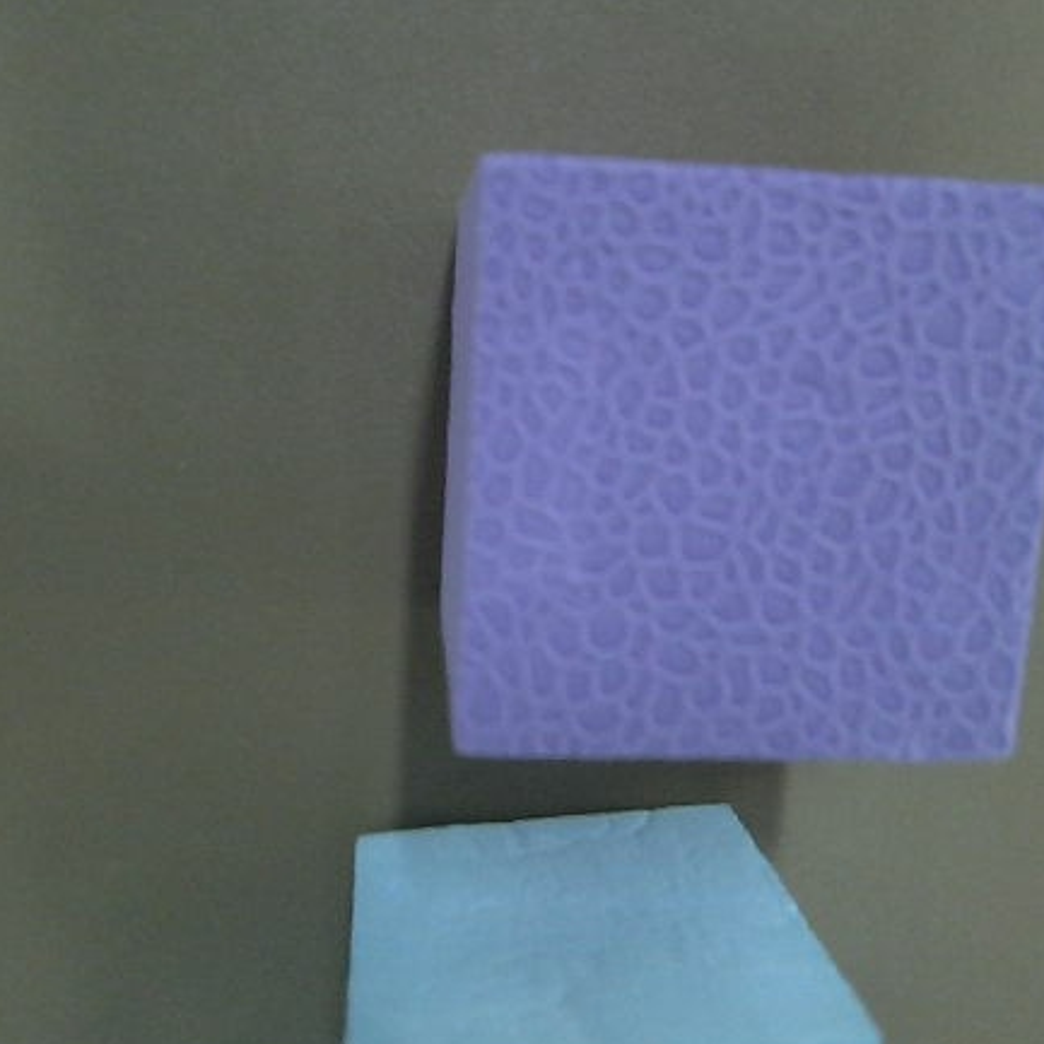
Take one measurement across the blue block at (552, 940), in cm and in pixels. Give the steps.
Actual span ≈ 6.0 cm
Edge pixels: (350, 940), (818, 940)
Apparent span = 818 - 350 = 468 px
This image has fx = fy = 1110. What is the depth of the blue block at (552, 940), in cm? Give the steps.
Distance = focal length · actual span / apparent span = 1110 · 6.0 / 468 = 14.2 cm
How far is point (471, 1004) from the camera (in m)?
0.129
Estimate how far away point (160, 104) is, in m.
0.158
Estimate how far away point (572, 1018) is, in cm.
12.6
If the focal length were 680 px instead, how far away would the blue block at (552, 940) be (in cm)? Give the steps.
Distance = focal length · actual span / apparent span = 680 · 6.0 / 468 = 8.7 cm
